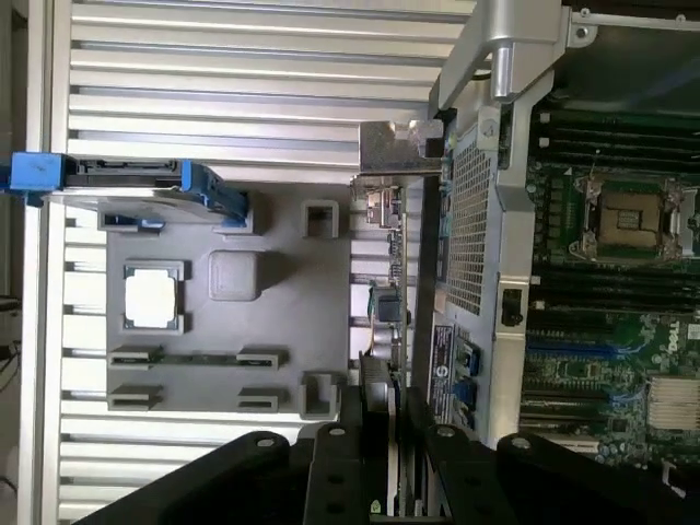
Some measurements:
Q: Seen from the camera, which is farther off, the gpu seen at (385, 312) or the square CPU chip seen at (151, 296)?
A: square CPU chip
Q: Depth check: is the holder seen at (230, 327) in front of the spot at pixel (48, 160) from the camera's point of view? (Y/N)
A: N
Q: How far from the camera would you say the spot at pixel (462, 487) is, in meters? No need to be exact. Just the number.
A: 0.08
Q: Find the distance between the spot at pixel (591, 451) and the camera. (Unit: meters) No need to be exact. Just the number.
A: 0.36
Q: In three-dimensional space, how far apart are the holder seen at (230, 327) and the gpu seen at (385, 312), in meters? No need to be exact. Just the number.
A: 0.27
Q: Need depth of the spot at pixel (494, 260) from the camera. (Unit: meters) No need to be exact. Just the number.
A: 0.23
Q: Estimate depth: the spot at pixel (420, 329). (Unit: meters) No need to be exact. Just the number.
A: 0.38
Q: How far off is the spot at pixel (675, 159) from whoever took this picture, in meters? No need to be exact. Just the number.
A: 0.37
